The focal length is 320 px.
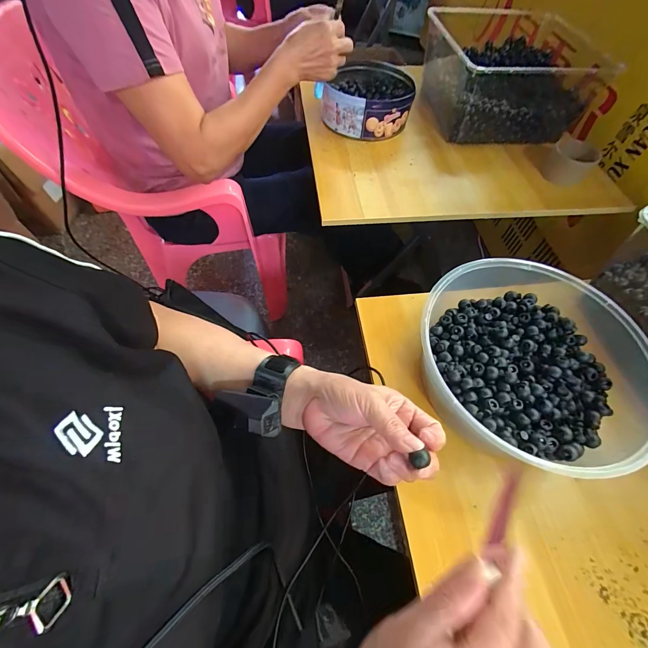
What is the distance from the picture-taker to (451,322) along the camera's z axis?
39.4 centimetres

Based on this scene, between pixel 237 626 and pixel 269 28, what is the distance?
100.9 cm

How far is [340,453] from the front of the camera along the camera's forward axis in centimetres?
27.6

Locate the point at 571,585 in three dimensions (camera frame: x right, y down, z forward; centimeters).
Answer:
(23.0, 24.2, 29.4)

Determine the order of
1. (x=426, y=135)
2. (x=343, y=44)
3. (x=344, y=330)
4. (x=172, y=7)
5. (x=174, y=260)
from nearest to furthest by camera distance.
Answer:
(x=172, y=7) < (x=343, y=44) < (x=426, y=135) < (x=174, y=260) < (x=344, y=330)

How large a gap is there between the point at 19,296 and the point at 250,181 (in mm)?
679

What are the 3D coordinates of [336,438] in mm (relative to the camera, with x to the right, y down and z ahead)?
(11, 100, 276)

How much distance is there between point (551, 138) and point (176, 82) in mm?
747

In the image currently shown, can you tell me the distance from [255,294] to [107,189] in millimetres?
593

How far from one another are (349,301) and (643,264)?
0.76 meters

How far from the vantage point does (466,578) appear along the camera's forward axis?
18.3cm

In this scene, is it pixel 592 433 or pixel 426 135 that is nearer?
pixel 592 433

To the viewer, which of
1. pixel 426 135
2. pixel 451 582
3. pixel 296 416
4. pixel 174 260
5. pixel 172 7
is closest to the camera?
pixel 451 582

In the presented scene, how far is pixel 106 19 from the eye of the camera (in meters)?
0.41

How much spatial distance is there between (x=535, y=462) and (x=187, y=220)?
2.529ft

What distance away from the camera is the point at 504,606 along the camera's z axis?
0.18 metres

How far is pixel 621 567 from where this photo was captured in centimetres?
30.1

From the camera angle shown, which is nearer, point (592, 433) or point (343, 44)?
point (592, 433)

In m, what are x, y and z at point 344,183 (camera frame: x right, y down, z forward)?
(0.040, -0.270, 0.611)

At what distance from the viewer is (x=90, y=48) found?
469mm

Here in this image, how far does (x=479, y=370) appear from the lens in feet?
1.16

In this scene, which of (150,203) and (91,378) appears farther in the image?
(150,203)

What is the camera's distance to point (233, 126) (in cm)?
51.8
